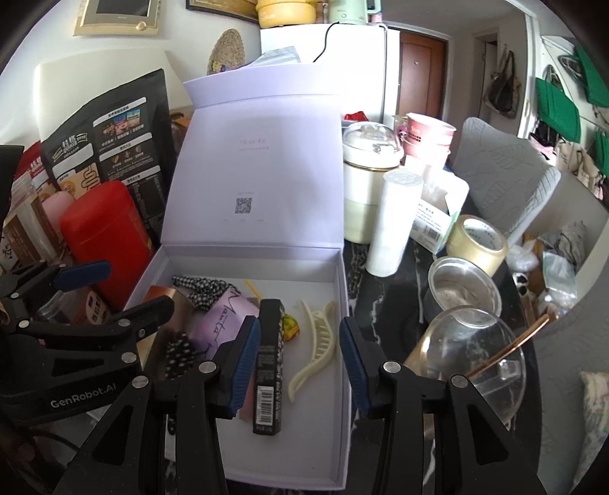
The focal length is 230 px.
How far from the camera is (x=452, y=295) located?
0.813 ft

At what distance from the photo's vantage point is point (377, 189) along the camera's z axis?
258mm

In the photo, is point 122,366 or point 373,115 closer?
point 122,366

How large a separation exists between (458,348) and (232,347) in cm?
15.0

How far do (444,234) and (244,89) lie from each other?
1.154ft

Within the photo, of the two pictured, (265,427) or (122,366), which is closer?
(122,366)

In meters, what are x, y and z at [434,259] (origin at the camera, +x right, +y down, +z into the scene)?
(0.202, -0.002, 0.310)

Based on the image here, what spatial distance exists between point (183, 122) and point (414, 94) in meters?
3.551

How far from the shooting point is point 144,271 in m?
0.239

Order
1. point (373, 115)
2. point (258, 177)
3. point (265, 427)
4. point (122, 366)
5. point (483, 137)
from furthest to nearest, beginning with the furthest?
point (373, 115) > point (483, 137) > point (258, 177) > point (265, 427) > point (122, 366)

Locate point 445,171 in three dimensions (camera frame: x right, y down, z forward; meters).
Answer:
(0.210, -0.127, 0.271)

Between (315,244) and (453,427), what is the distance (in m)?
0.211

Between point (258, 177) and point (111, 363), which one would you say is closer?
point (111, 363)

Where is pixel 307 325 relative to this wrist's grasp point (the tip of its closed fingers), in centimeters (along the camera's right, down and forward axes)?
(0.8, 3.2, 10.9)

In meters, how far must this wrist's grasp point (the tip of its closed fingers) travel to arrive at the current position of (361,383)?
0.058

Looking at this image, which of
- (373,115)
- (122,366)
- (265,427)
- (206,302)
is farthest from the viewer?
(373,115)

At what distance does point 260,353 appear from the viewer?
17.7 cm

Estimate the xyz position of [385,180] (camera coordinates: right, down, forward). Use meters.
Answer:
(0.085, -0.079, 0.212)

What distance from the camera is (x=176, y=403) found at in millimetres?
61

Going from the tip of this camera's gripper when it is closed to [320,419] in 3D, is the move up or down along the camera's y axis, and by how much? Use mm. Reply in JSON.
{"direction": "down", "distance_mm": 102}

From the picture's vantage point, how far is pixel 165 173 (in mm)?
270

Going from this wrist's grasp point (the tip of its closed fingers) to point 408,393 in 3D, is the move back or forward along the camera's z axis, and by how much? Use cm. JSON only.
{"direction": "back", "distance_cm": 6.7}

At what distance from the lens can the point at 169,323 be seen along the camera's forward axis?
0.637 ft

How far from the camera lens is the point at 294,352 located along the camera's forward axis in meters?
0.217

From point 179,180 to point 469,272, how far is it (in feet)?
1.257

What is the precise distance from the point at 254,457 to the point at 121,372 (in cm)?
14.6

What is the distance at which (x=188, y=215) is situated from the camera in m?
0.259
